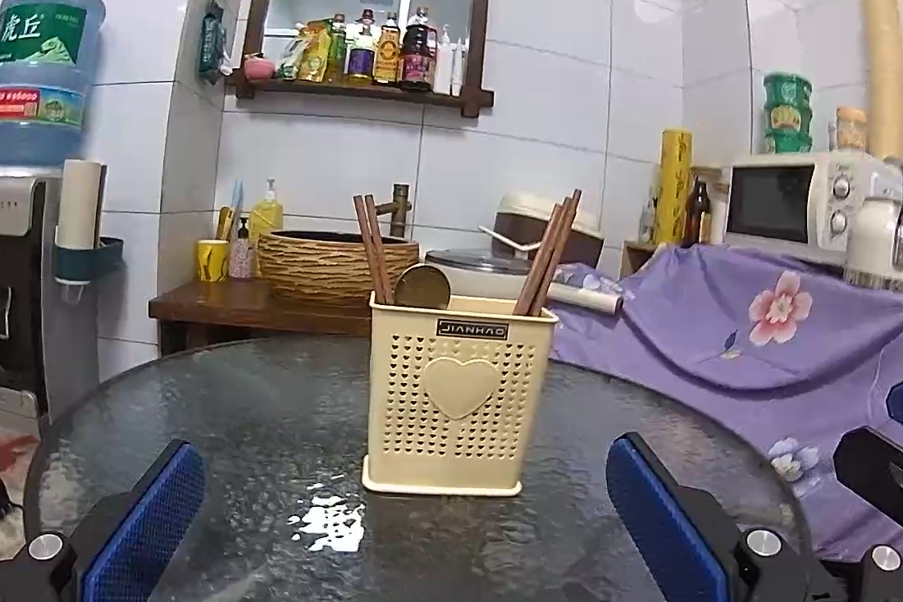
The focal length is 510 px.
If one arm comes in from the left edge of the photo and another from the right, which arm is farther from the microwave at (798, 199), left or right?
left
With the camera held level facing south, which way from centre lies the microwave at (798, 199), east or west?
west
